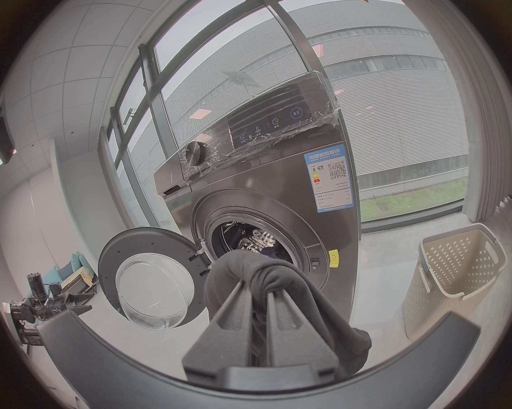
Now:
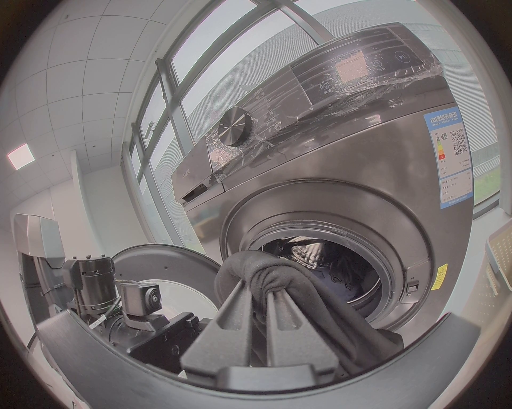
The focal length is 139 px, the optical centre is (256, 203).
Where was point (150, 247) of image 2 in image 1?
[140, 229]
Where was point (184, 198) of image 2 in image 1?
[164, 193]
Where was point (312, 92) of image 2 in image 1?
[235, 140]
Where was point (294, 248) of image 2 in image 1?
[254, 231]
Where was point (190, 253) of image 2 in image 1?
[170, 233]
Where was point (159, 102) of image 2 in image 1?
[139, 88]
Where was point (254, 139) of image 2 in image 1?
[206, 163]
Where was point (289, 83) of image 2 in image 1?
[226, 130]
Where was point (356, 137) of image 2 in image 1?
[258, 168]
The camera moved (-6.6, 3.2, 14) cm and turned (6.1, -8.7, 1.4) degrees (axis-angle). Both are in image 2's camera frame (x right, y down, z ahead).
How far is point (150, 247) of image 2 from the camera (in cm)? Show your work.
Match in image 1: (140, 229)
Lens distortion: too large to triangulate
Estimated depth ≈ 27.3 cm
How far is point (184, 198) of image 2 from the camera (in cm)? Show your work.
Match in image 1: (164, 193)
Lens distortion: too large to triangulate
Estimated depth ≈ 34.4 cm
